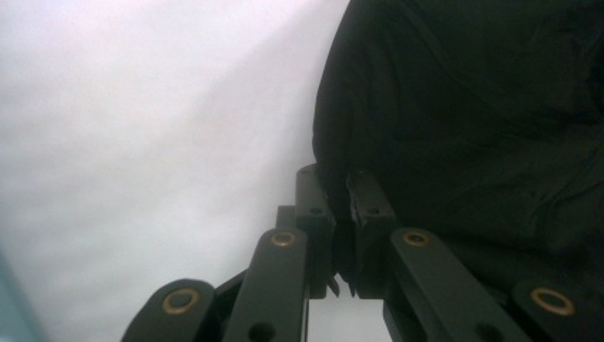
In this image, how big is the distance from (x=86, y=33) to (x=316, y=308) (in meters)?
0.164

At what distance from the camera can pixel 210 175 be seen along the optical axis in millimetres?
142

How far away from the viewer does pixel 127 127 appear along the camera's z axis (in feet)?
0.448

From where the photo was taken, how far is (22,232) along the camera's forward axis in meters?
0.125

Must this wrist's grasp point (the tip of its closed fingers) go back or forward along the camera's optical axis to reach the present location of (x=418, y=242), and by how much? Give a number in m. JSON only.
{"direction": "back", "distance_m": 0.043}

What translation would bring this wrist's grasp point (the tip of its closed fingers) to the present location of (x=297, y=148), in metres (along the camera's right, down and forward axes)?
(-0.012, -0.018, 0.038)

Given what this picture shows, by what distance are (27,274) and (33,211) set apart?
0.025 metres

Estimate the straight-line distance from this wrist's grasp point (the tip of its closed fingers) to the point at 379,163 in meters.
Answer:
0.049

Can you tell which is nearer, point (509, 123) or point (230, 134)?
point (230, 134)

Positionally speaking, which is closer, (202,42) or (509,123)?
(202,42)

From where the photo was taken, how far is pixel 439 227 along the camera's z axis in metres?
0.161

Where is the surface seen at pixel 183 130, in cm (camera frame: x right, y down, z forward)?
(-5.5, -1.9, 14.1)

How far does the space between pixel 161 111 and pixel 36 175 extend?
5.6 cm

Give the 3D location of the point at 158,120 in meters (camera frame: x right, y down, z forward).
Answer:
(-0.065, -0.023, 0.140)

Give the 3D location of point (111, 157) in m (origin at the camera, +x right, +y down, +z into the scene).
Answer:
(-0.083, -0.006, 0.134)

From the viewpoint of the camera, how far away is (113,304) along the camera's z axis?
0.130 metres

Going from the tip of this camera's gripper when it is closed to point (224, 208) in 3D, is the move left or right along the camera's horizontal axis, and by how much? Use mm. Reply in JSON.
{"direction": "left", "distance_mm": 45}

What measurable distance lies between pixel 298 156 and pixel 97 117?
0.298 ft

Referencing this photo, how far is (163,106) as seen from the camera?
0.461 ft

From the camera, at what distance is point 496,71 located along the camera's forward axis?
0.577 feet

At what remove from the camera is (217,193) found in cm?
14.2

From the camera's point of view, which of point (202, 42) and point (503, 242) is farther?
point (503, 242)

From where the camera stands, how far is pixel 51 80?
132 mm

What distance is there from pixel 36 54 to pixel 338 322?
0.181m

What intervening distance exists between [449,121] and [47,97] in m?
0.192
